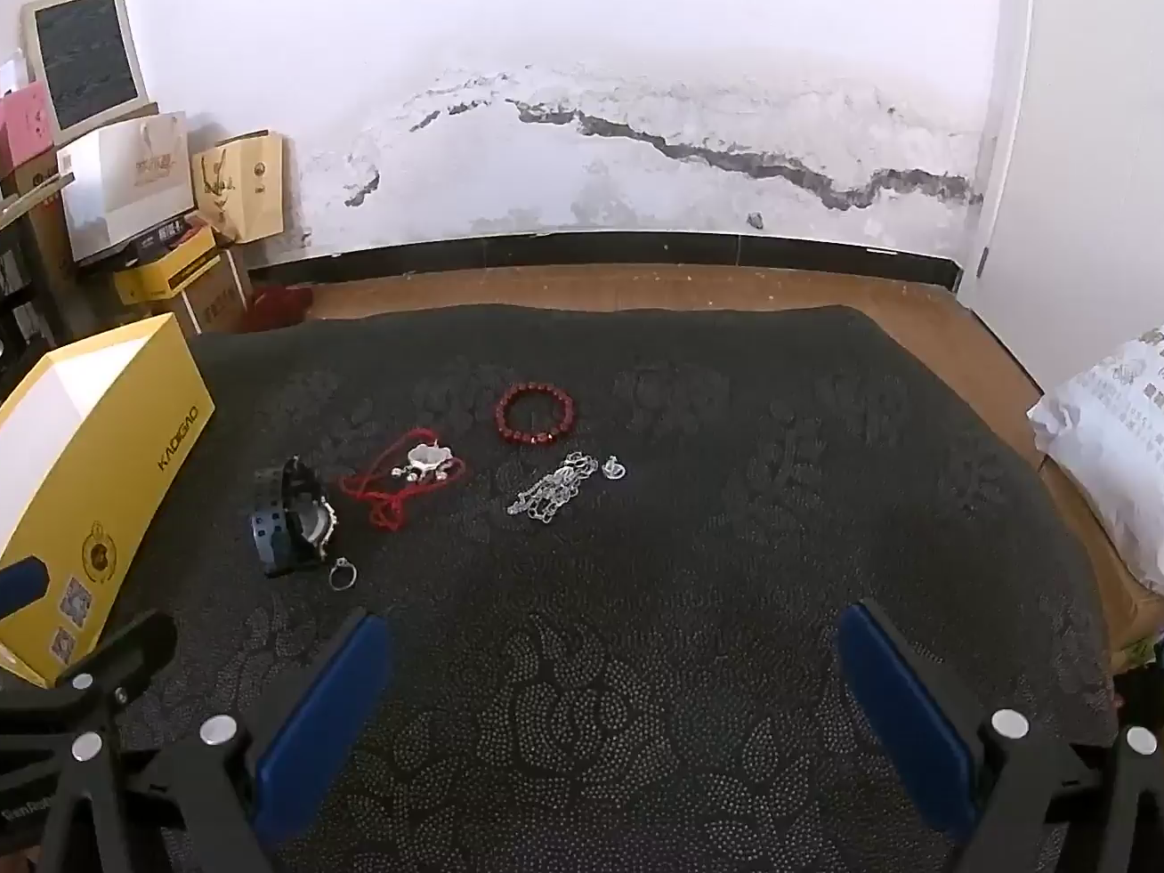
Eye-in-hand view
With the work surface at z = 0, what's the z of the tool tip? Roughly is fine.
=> 0.14 m
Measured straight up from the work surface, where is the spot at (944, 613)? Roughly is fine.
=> 0.00 m
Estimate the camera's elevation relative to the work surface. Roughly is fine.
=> 0.25 m
